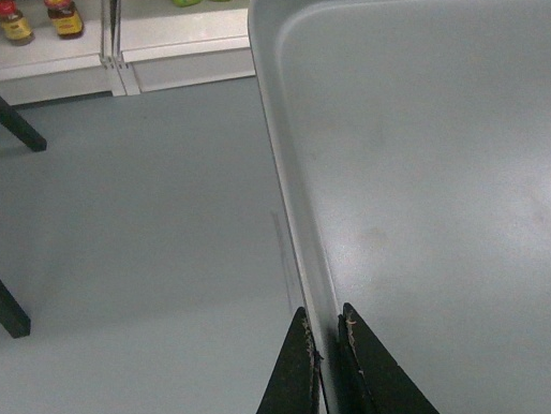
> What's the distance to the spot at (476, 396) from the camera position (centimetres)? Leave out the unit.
9.5
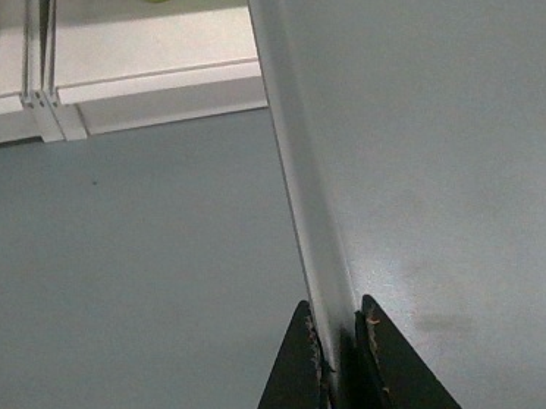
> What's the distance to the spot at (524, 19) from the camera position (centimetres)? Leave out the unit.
13.1
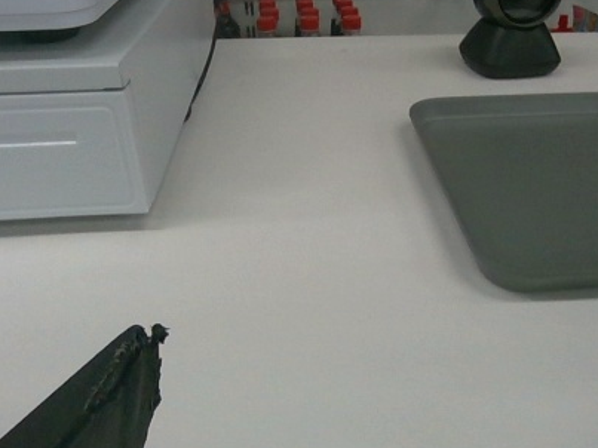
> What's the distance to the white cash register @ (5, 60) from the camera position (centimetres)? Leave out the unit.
34.0
